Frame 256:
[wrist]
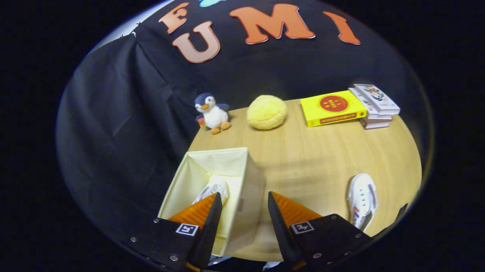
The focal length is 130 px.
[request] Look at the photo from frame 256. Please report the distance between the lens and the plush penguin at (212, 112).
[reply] 60.3 cm
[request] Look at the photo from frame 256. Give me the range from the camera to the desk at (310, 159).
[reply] 35.9 cm
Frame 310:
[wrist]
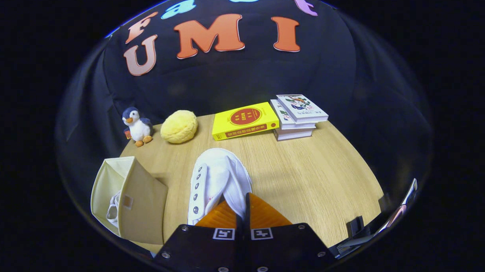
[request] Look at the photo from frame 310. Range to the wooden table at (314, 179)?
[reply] 30.5 cm
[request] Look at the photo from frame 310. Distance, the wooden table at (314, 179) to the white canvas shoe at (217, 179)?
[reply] 29.9 cm
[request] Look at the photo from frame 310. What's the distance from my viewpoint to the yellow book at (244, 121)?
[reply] 48.9 cm
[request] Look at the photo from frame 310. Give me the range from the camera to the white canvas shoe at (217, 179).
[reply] 13.1 cm
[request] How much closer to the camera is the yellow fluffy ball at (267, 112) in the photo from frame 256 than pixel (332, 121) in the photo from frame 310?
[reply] 30.9 cm
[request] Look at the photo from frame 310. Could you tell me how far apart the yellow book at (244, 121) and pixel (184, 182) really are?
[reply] 32.6 cm
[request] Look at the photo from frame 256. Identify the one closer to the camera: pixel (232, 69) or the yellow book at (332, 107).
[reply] the yellow book at (332, 107)
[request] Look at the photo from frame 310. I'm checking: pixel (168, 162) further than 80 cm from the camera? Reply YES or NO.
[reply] NO
